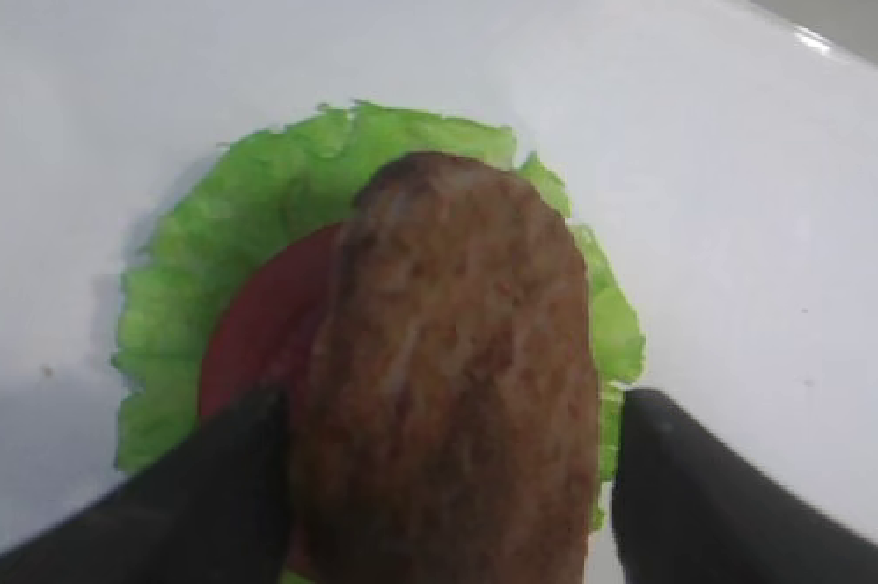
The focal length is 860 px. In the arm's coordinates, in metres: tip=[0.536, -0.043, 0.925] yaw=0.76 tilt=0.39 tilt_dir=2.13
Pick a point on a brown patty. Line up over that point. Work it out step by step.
Brown patty: at (453, 408)
Spot straight below the gripper: (457, 452)
Offset right in the image ≈ -0.002 m
Offset up in the image ≈ 0.008 m
Image right, in the arm's axes = (cos(yaw), sin(yaw)) = (cos(0.76), sin(0.76)) = (0.725, 0.689)
Image up, in the arm's axes = (-sin(yaw), cos(yaw)) = (-0.689, 0.725)
Move = offset right · image right + offset up · image up = -0.002 · (0.725, 0.689) + 0.008 · (-0.689, 0.725) = (-0.007, 0.004) m
Target = tip + move = (0.536, -0.043) + (-0.007, 0.004) = (0.529, -0.039) m
Distance to move = √((-0.007)² + 0.004²) = 0.008 m
Lined up already (within 0.02 m)? 0.008 < 0.02, so yes
